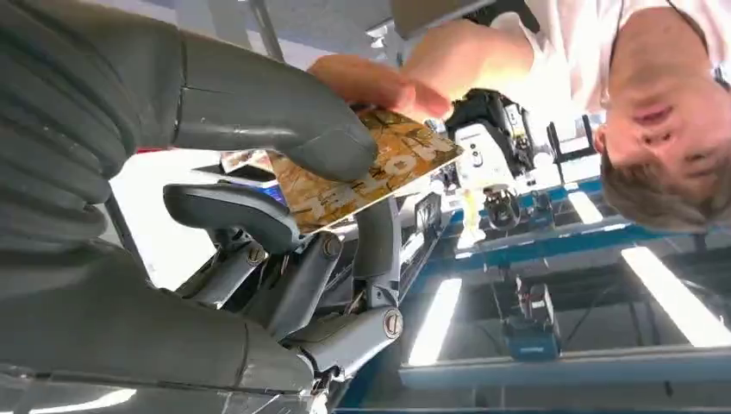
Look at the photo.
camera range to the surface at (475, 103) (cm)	220.2
